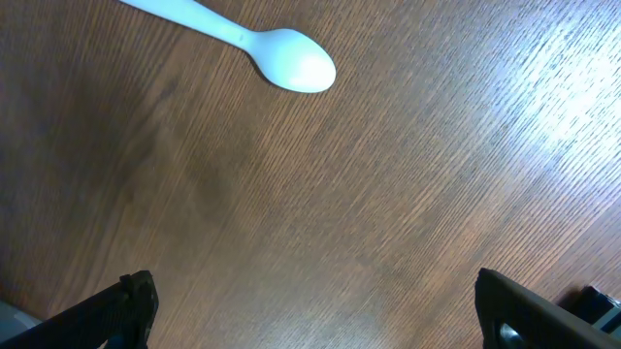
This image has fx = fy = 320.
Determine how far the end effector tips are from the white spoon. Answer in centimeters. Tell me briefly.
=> 14.1 cm, roughly.
